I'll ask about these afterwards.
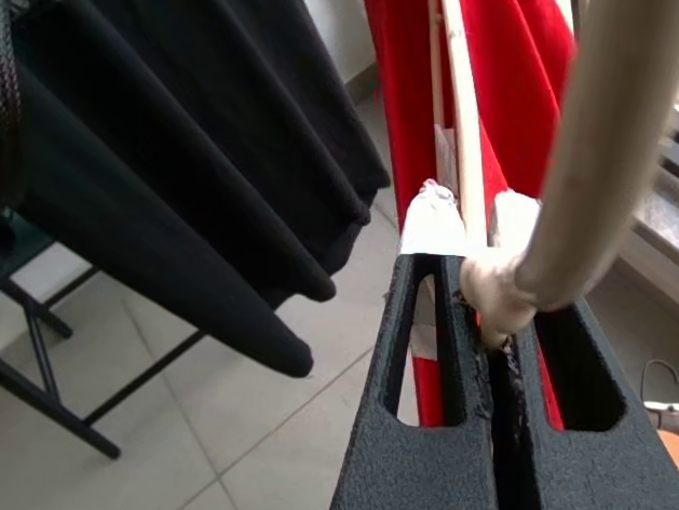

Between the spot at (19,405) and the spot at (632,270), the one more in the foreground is the spot at (632,270).
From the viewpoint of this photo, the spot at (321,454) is 1.3 metres away.
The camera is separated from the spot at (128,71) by 0.6 metres.
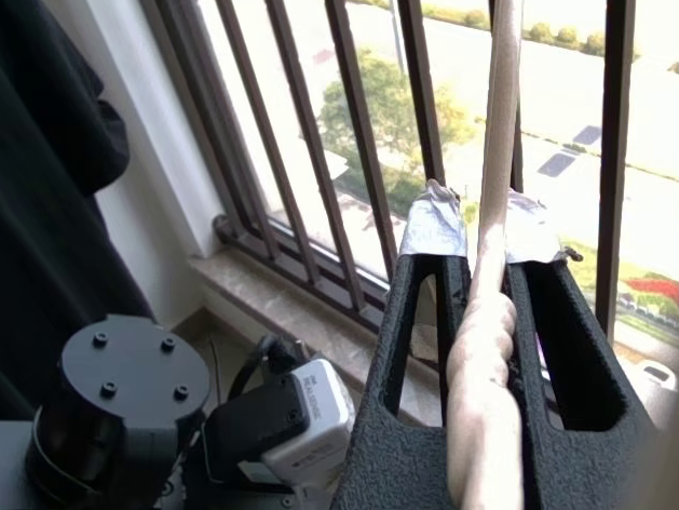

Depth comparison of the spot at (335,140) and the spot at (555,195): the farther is the spot at (335,140).
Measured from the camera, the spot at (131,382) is 0.3 metres away.
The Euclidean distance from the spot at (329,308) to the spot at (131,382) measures 1.2 metres.
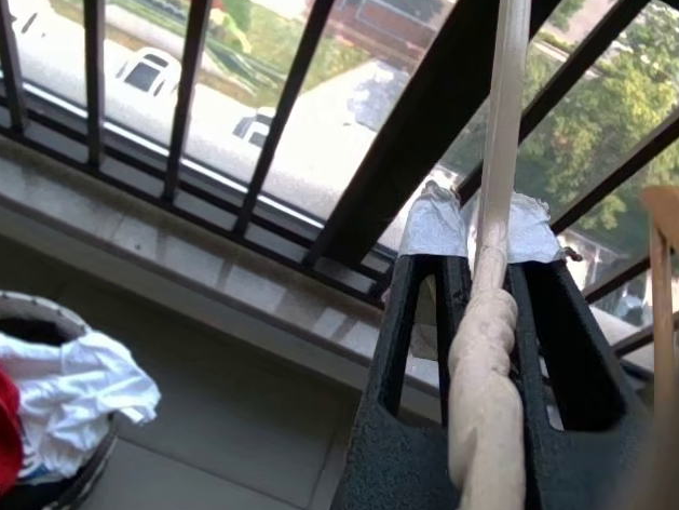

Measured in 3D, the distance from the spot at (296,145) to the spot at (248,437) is 0.6 metres.
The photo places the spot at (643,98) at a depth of 0.7 metres.
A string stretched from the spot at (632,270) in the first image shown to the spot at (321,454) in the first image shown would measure 0.7 metres.
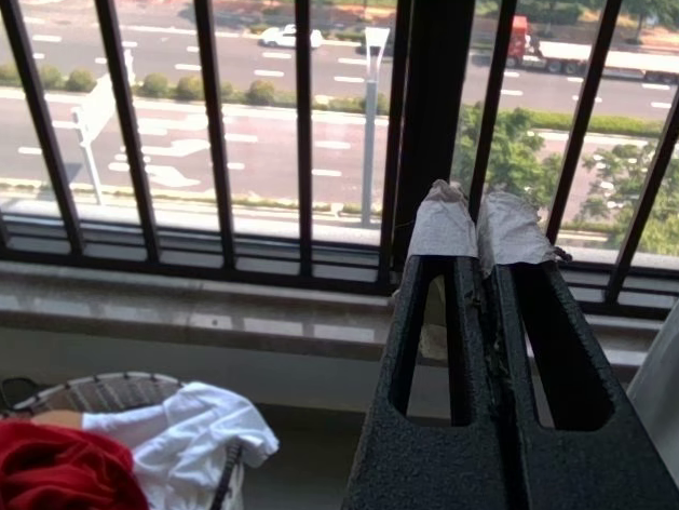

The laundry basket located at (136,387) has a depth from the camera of 1.0 metres.
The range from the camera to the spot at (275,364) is 1.2 metres.
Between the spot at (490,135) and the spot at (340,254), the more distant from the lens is the spot at (340,254).
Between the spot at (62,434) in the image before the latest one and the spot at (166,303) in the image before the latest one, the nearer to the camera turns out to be the spot at (62,434) in the image before the latest one.
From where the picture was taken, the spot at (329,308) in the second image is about 1.5 metres away.
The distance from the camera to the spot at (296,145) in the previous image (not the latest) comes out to 1.1 metres.
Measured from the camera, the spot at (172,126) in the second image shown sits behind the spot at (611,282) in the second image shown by 0.7 metres.
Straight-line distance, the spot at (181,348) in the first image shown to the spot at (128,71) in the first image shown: 0.9 metres.
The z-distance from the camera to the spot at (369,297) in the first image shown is 1.5 metres.
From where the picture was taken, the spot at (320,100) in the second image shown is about 1.1 metres away.
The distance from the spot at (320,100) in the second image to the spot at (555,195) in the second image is 0.5 metres.
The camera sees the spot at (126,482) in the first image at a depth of 1.5 metres.
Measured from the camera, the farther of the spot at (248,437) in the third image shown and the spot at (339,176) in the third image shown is the spot at (248,437) in the third image shown.
